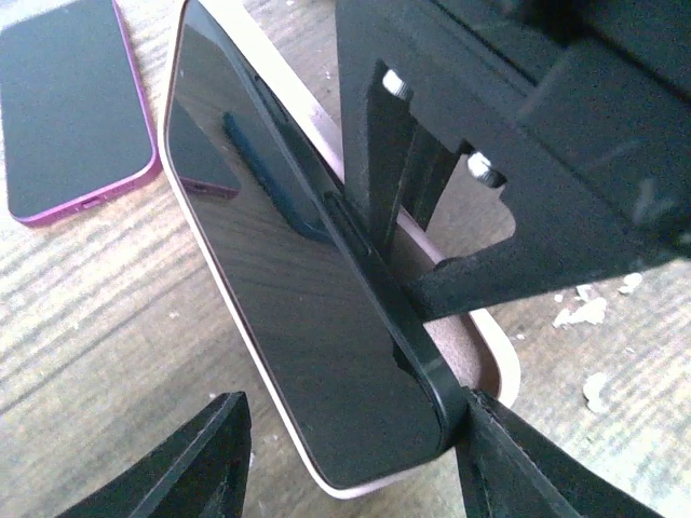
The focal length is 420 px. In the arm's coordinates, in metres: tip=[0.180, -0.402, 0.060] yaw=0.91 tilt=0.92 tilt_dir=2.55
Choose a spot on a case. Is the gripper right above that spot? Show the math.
Case: pixel (495, 362)
Spot straight below the gripper: (357, 423)
Offset right in the image ≈ 0.032 m
Offset up in the image ≈ 0.010 m
Image right, in the arm's axes = (cos(yaw), sin(yaw)) = (cos(0.91), sin(0.91)) = (0.614, 0.790)
Image up, in the arm's axes = (-sin(yaw), cos(yaw)) = (-0.790, 0.614)
Move = offset right × image right + offset up × image up = 0.032 × (0.614, 0.790) + 0.010 × (-0.790, 0.614) = (0.012, 0.031) m
Target = tip + move = (0.180, -0.402) + (0.012, 0.031) = (0.192, -0.371) m
Length of the move = √(0.012² + 0.031²) = 0.033 m
Lined up (within 0.02 m)? 0.033 ≥ 0.02, so no
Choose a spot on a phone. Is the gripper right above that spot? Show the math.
Phone: pixel (292, 281)
Spot straight below the gripper: (357, 423)
Offset right in the image ≈ -0.016 m
Offset up in the image ≈ 0.037 m
Image right, in the arm's axes = (cos(yaw), sin(yaw)) = (cos(0.91), sin(0.91)) = (0.614, 0.790)
Image up, in the arm's axes = (-sin(yaw), cos(yaw)) = (-0.790, 0.614)
Move = offset right × image right + offset up × image up = -0.016 × (0.614, 0.790) + 0.037 × (-0.790, 0.614) = (-0.039, 0.010) m
Target = tip + move = (0.180, -0.402) + (-0.039, 0.010) = (0.141, -0.392) m
Length of the move = √((-0.039)² + 0.010²) = 0.040 m
Lined up (within 0.02 m)? 0.040 ≥ 0.02, so no
